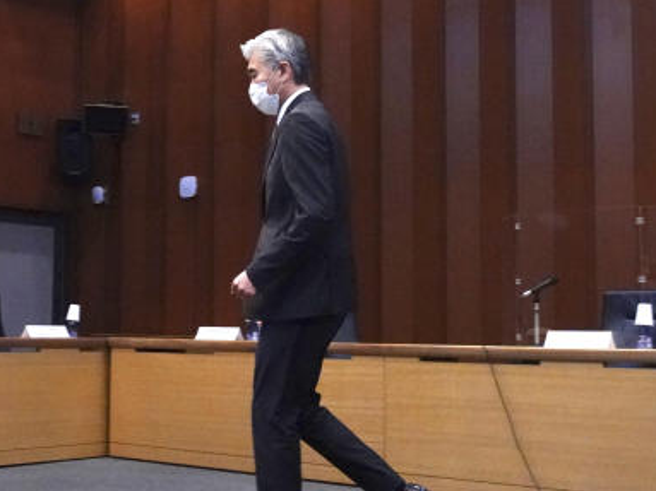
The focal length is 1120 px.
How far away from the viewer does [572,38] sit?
22.8 feet

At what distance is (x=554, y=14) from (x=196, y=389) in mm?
3281

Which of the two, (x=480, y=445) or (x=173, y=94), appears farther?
(x=173, y=94)

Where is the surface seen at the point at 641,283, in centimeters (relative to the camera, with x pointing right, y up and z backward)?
(172, -21, -640)

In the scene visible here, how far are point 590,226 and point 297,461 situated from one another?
4221 millimetres

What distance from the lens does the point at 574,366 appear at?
4439 mm

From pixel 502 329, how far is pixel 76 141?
4.10 metres

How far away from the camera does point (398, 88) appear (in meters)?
7.60

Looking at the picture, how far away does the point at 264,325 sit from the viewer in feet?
9.73

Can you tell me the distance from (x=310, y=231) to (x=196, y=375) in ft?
9.59

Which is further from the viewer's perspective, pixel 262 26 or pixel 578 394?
pixel 262 26

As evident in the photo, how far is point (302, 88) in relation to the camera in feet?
10.2

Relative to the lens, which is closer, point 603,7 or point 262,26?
point 603,7

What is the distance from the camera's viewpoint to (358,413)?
5.02 m

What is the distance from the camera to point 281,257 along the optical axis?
284cm

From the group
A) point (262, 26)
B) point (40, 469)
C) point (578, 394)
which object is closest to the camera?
point (578, 394)

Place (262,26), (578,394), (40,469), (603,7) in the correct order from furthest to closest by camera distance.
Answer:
(262,26)
(603,7)
(40,469)
(578,394)

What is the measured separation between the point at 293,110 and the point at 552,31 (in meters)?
4.40

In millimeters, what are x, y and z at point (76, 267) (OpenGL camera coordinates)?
(-2096, -185, -9201)

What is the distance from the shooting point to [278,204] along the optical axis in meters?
2.96

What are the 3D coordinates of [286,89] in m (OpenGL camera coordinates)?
(-0.12, 0.43, -3.10)

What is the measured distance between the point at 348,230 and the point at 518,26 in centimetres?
445

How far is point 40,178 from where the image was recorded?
354 inches
